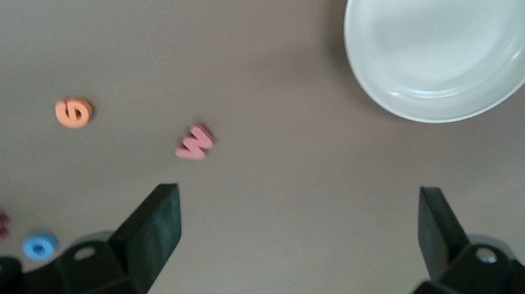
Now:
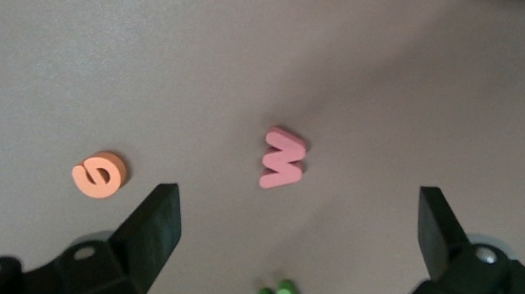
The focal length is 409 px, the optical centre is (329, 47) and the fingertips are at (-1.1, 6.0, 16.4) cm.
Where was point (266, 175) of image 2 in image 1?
[181, 149]
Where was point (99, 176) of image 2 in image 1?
[74, 114]
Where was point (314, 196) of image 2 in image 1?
[207, 173]
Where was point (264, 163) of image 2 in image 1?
[183, 142]
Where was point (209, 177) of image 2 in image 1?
[144, 137]
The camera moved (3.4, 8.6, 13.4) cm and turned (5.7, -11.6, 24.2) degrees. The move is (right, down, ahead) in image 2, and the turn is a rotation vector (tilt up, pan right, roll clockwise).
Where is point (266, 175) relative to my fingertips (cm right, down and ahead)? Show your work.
Match in image 1: (181, 149)
Lens distortion: small
Corrected for the turn = (181, 149) rotated by (-5.7, 11.6, -24.2) degrees = (325, 223)
Disparity in x = 325 - 266 = 59 px
Pixels from centre = 325 - 329 = -4 px
Depth = (focal length × move right - pixels from centre × move ahead) / disparity = (409 × 3.4 - (-4) × 13.4) / 59 = (1390.6 - (-53.6)) / 59 = 1444.2 / 59 = 24.5 cm
Right of the camera = (x - centre x) × depth / focal length = (266 - 329) × 24.5 / 409 = -3.8 cm
Down from the camera = (y - centre y) × depth / focal length = (175 - 47) × 24.5 / 409 = 7.7 cm
Offset = (right, down, depth) - fingertips = (-3.8, 7.7, 24.5) - (-1.1, 6.0, 16.4) = (-2.7, 1.7, 8.1) cm
Is that point where the fingertips would close? no
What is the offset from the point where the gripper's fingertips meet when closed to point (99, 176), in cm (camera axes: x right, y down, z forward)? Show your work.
Match in image 1: (74, 114)
Lens distortion: small
Corrected for the turn = (74, 114) rotated by (-5.7, 11.6, -24.2) degrees = (223, 225)
Disparity in x = 223 - 99 = 124 px
Pixels from centre = 223 - 329 = -106 px
Depth = (focal length × move right - pixels from centre × move ahead) / disparity = (409 × 3.4 - (-106) × 13.4) / 124 = (1390.6 - (-1420.4)) / 124 = 2811 / 124 = 22.7 cm
Right of the camera ≈ -13.0 cm
Down from the camera ≈ 7.3 cm
Offset = (right, down, depth) - fingertips = (-13.0, 7.3, 22.7) - (-1.1, 6.0, 16.4) = (-11.9, 1.3, 6.3) cm
Is that point where the fingertips would close? no
